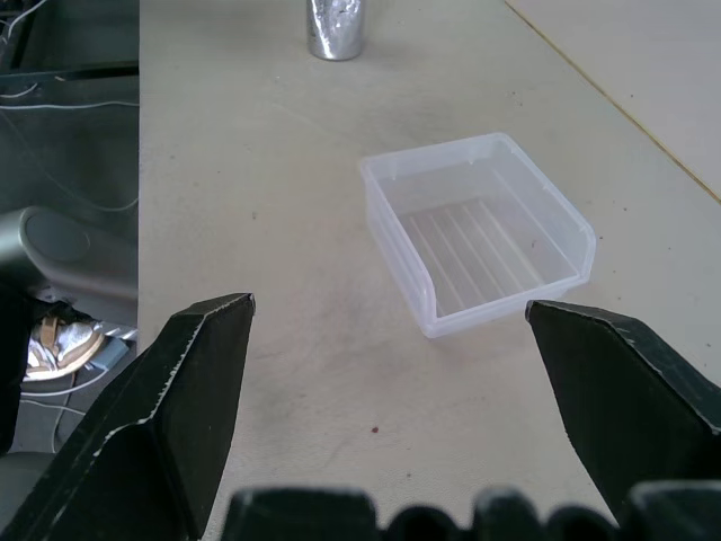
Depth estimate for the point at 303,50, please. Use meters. 0.429
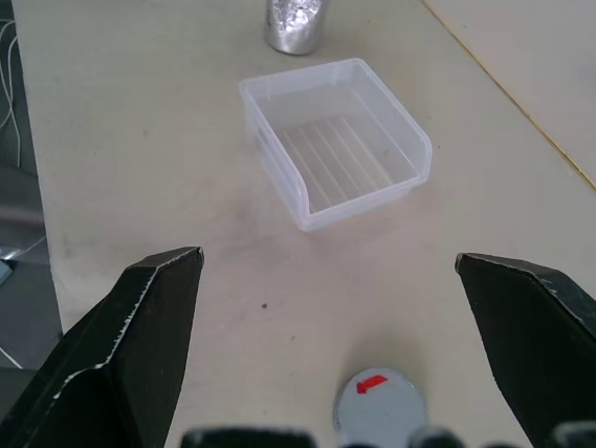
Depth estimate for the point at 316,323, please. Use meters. 0.246
